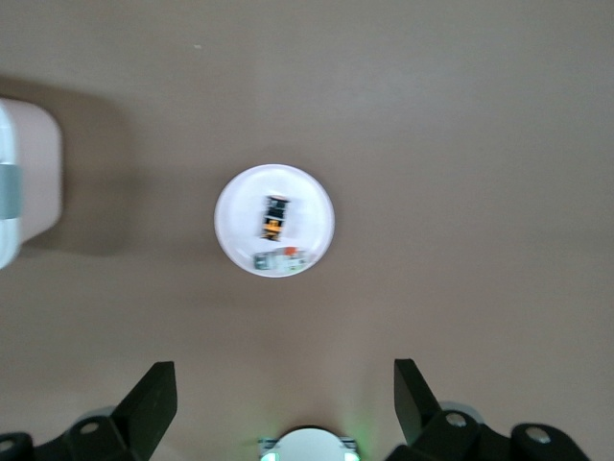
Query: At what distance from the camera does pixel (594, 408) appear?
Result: 706 mm
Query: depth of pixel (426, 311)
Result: 648 mm
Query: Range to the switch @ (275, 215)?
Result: 590 mm
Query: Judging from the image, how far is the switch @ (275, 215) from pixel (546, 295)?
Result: 488 mm
